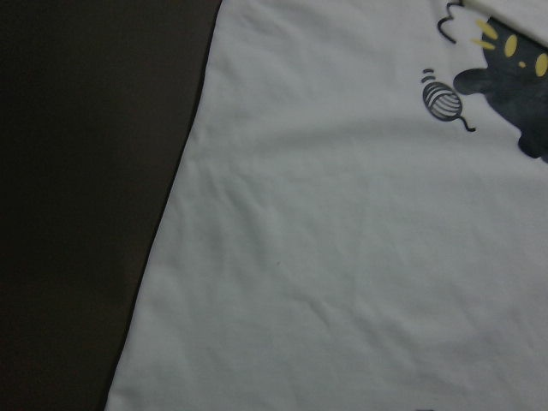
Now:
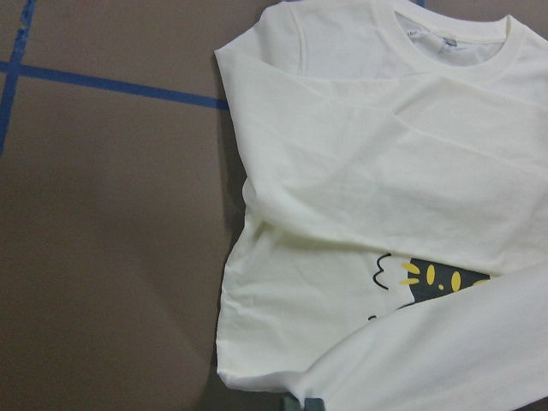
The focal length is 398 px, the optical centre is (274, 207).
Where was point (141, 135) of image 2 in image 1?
out of view
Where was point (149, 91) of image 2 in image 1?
out of view
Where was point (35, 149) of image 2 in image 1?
out of view
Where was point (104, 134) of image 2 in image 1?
out of view
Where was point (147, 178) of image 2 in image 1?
out of view
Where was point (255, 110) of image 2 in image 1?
out of view
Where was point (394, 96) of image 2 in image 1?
out of view
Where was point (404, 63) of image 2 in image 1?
out of view
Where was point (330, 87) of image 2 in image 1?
out of view
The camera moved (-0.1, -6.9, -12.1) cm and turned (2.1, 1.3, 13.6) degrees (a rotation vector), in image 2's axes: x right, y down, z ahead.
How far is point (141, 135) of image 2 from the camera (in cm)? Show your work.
Same point in image 1: out of view, so can't triangulate
Depth ≈ 36.2 cm
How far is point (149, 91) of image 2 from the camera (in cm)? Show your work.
Same point in image 1: out of view, so can't triangulate
Depth ≈ 37.0 cm
